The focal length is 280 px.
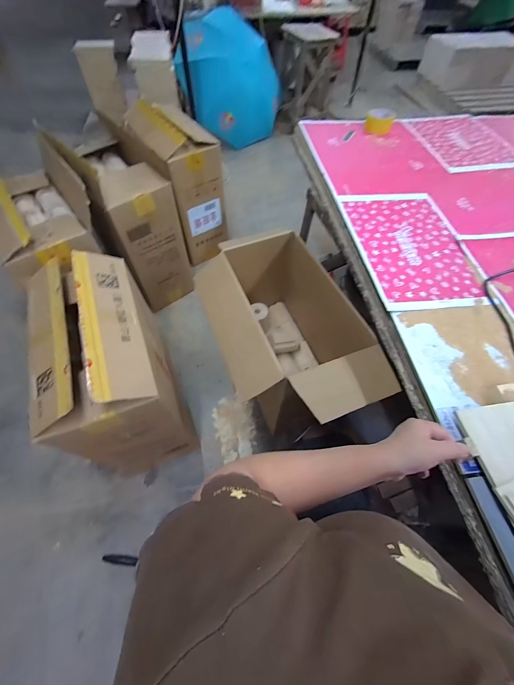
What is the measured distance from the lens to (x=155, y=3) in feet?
5.344

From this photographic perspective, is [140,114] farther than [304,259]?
Yes

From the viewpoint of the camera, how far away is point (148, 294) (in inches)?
52.24

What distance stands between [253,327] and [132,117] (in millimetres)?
1274

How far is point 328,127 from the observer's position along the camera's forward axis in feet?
3.435

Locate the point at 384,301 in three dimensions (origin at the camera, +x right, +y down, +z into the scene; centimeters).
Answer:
(27.4, -8.8, 59.6)

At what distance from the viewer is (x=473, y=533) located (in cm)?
43.1

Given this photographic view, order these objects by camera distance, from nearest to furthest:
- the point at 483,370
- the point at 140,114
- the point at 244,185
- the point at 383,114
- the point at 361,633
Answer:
1. the point at 361,633
2. the point at 483,370
3. the point at 383,114
4. the point at 140,114
5. the point at 244,185

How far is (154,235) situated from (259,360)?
0.789 meters

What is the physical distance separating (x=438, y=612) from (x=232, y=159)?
2.477 meters

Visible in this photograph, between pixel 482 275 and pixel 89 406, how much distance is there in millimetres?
916

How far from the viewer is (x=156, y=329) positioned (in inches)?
38.66

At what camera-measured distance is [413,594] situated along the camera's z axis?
6.59 inches

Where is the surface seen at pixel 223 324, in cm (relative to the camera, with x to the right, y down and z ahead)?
(-9.1, -5.0, 76.2)

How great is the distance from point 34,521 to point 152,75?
255.1 centimetres

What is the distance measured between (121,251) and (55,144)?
36.4 cm

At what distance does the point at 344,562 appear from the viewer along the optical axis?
164 millimetres

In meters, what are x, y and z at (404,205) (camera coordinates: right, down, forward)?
(0.418, -0.390, 0.785)

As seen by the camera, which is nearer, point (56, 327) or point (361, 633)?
point (361, 633)

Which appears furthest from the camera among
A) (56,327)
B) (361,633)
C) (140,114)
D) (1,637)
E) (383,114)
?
(140,114)

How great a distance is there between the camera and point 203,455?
43.24 inches

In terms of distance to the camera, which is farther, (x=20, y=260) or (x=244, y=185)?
(x=244, y=185)

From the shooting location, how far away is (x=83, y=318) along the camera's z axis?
0.629 m
